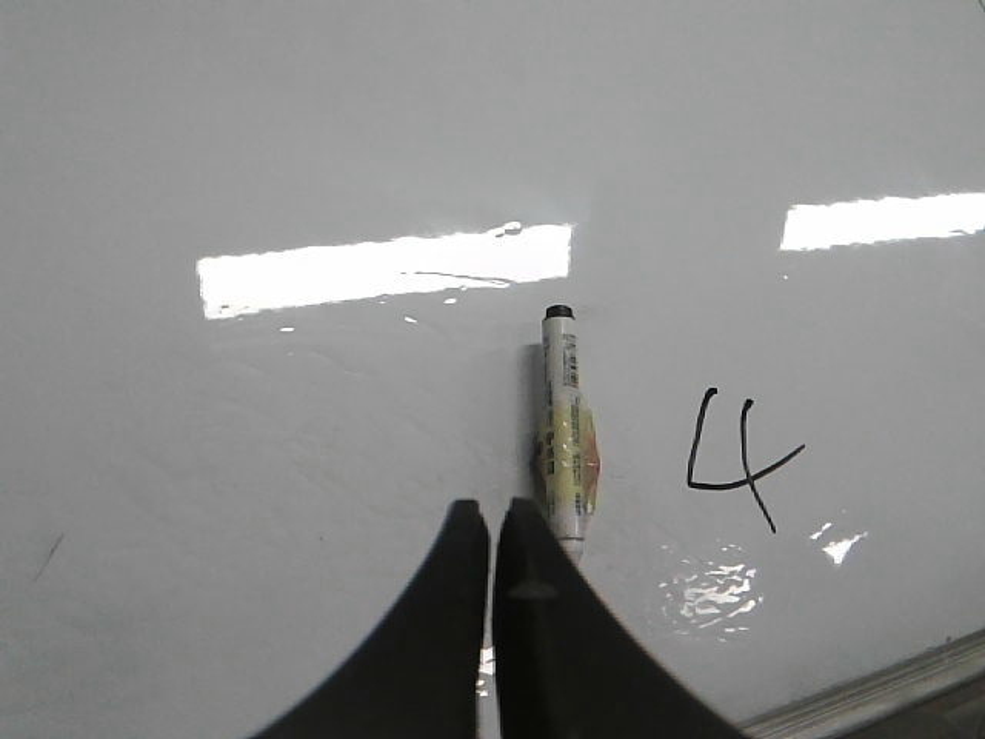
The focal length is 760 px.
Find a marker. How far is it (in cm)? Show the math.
Location: (565, 450)
Edges: (539, 434), (594, 434)
Size in pixels = 594 - 539 = 55 px
True size ≈ 2.4 cm
Distance = focal length · true size / size in pixels = 760 · 2.4 / 55 = 33.2 cm
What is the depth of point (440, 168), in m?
0.363
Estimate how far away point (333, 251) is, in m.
0.337
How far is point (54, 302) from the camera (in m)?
0.296
